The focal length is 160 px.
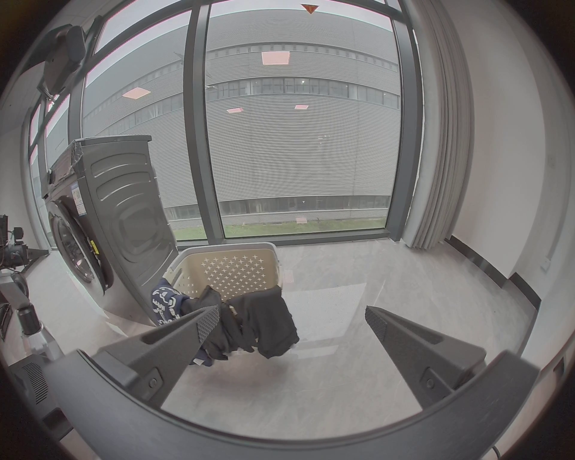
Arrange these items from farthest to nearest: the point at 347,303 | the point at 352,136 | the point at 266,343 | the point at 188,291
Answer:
the point at 352,136
the point at 347,303
the point at 188,291
the point at 266,343

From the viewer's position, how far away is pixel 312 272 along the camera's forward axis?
0.929 m

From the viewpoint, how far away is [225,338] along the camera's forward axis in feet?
1.197

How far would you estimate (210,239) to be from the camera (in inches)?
41.08

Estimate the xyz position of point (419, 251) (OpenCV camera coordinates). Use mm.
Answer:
(1086, 176, 1041)

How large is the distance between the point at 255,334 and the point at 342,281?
61.5cm

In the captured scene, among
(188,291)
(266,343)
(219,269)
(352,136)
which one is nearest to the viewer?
(266,343)

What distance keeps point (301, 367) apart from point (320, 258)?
68.8 cm

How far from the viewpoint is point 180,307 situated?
325 mm

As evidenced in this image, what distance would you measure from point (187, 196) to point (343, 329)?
1.283 m

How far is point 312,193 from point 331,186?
150mm

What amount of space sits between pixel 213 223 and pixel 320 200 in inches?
31.48

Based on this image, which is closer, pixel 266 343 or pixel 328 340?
pixel 266 343

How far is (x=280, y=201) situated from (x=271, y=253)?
2.079 ft

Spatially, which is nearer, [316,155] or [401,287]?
[401,287]

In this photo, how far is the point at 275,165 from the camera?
1.016 meters

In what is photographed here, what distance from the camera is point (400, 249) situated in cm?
108.3

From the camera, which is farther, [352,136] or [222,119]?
[352,136]

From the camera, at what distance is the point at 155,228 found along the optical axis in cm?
60.5

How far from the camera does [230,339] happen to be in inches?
14.95

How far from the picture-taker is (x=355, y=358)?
462 mm

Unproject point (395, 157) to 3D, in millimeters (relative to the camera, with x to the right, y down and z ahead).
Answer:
(872, -582, 1032)

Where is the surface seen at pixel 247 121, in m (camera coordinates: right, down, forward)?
(-0.259, -0.702, 0.866)
